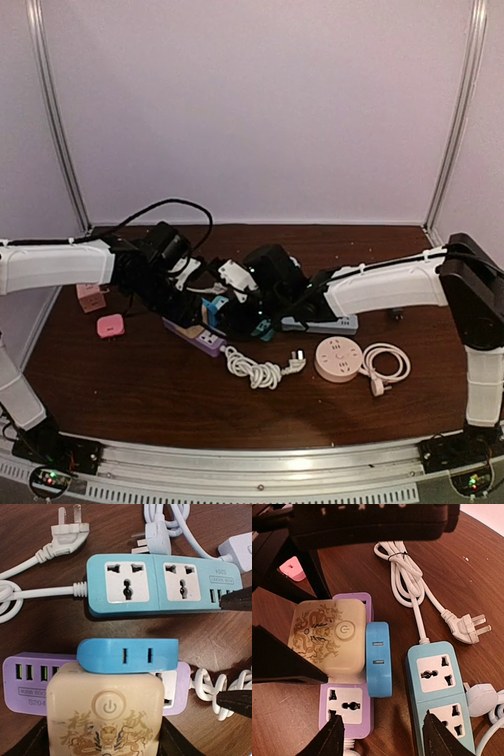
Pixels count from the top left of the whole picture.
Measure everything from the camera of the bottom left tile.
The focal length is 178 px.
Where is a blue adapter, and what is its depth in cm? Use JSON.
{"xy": [128, 656], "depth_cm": 8.0}
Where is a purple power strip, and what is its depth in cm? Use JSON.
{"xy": [28, 682], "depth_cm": 13.0}
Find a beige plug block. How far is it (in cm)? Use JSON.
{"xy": [106, 713], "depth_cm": 7.3}
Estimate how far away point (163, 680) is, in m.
0.136
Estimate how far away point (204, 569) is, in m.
0.138
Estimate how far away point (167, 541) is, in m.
0.139
